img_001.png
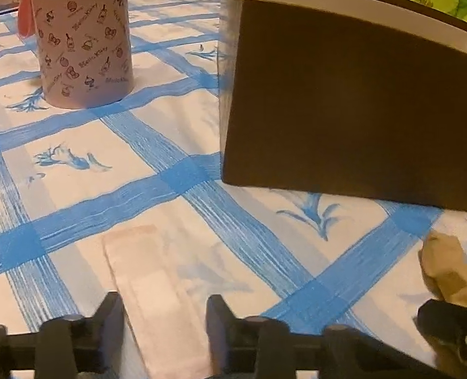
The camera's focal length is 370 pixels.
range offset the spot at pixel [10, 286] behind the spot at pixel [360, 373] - 0.086 meters.
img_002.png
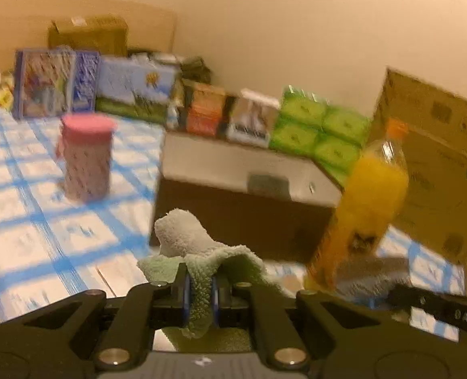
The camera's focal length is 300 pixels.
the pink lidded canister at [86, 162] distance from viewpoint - 0.443 meters.
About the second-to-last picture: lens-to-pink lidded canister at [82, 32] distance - 0.263 meters.
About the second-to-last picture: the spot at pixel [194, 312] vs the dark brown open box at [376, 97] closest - The spot at pixel [194, 312].
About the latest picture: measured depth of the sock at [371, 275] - 0.267 meters.
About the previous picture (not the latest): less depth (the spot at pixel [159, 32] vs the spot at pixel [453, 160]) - The spot at pixel [453, 160].
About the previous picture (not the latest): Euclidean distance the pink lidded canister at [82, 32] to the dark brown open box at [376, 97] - 0.223 meters.
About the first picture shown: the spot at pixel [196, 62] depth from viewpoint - 0.400 meters.
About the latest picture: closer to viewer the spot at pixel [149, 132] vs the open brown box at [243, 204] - The open brown box at [243, 204].
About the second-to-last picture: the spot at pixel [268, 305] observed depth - 0.175 meters.
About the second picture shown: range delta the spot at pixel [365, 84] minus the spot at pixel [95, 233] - 0.806 meters.
